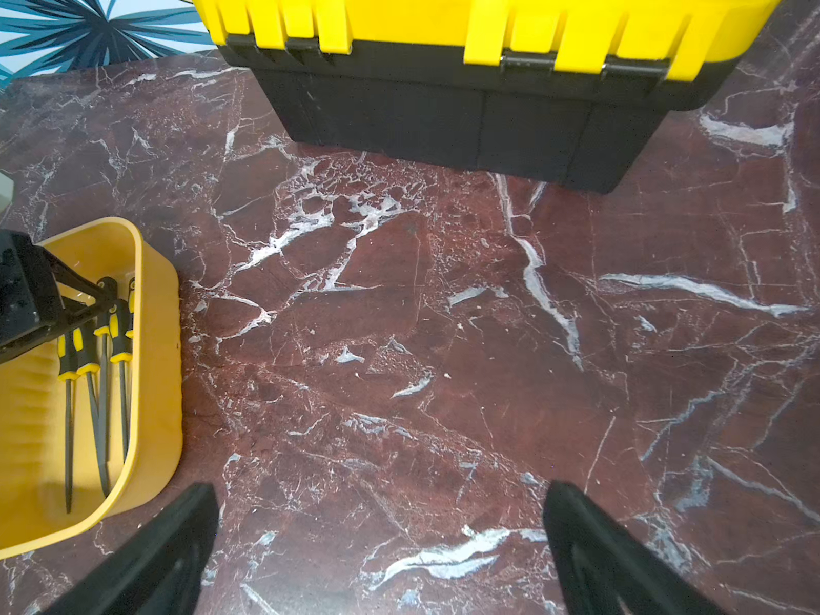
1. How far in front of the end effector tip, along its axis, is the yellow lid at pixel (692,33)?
Close to 0.141 meters.
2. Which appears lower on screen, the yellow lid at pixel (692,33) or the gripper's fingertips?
The gripper's fingertips are lower in the shot.
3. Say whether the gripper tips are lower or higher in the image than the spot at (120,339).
In the image, the gripper tips appear lower than the spot at (120,339).
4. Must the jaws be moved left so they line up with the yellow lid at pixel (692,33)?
No
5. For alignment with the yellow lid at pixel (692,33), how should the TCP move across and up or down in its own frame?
The gripper should go 0.149 meters to the right and 0.122 meters up.
